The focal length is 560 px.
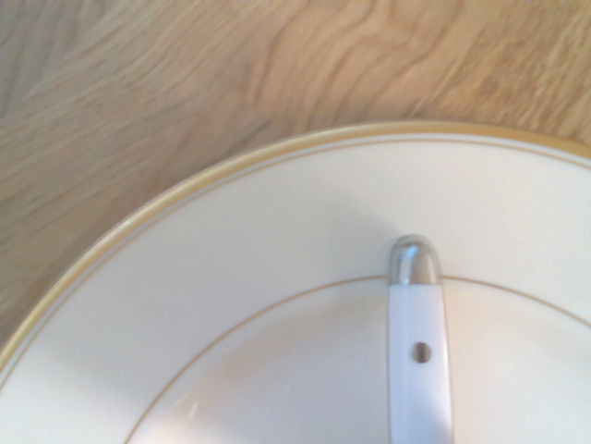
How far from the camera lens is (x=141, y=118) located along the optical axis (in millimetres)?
184

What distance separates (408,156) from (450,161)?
0.037 feet

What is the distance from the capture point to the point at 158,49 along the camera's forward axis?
0.186 metres

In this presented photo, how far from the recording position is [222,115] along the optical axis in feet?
0.590

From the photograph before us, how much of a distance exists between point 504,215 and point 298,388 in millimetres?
74

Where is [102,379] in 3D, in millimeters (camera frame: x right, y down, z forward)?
(-54, 45, 158)

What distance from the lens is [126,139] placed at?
7.23 inches

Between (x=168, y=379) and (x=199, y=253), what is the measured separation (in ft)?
0.120

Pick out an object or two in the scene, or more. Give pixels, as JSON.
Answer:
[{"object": "slim white handle", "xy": [420, 351]}]

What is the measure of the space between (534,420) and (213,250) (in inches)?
3.86

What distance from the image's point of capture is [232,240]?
0.527 ft

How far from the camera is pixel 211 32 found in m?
0.184

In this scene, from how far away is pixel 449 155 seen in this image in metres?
0.154

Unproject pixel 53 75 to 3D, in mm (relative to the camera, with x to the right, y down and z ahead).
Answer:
(-81, -47, 189)

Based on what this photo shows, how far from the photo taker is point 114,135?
7.25 inches
